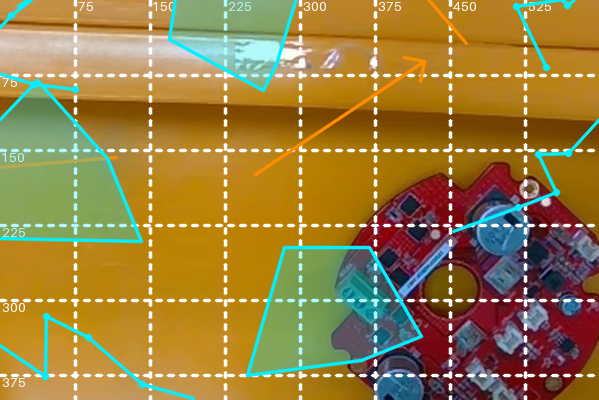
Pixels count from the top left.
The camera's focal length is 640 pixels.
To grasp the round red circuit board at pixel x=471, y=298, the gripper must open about 0.088 meters.
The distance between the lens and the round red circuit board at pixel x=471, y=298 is 0.226 meters.
